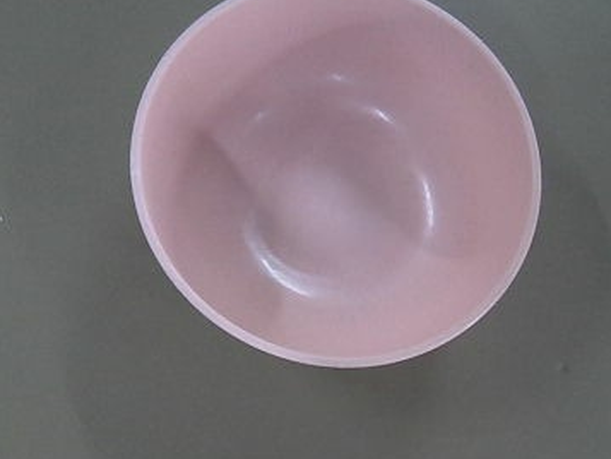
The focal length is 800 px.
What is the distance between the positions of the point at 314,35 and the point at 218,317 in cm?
11.5

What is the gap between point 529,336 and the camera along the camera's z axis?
0.305 m

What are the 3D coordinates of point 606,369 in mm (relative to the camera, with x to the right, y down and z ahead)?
(119, 55, 305)

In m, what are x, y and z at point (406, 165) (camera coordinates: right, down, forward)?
(0.039, -0.025, 0.310)

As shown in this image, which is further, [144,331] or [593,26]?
[593,26]

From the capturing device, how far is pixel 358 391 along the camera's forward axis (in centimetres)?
29.4

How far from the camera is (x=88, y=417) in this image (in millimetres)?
283

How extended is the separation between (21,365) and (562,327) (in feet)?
0.664

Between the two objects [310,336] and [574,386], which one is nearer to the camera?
[310,336]

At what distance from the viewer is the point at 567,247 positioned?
31.6cm

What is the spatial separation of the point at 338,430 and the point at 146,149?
0.395 ft

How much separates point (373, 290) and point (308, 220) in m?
0.037

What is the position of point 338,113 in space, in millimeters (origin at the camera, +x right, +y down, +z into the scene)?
(13, -45, 314)

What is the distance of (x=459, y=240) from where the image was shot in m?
0.290

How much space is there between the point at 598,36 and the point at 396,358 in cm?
18.8

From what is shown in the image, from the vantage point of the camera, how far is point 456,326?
246 millimetres

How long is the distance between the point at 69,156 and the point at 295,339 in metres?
0.114

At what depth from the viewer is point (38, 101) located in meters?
0.312

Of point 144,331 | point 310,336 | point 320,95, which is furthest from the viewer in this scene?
point 320,95

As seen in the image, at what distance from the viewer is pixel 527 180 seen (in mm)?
265

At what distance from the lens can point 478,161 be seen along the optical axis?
290 mm

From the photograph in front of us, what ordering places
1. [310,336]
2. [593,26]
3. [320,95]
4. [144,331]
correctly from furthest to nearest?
[593,26] > [320,95] > [144,331] > [310,336]

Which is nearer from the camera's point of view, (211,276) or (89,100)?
(211,276)
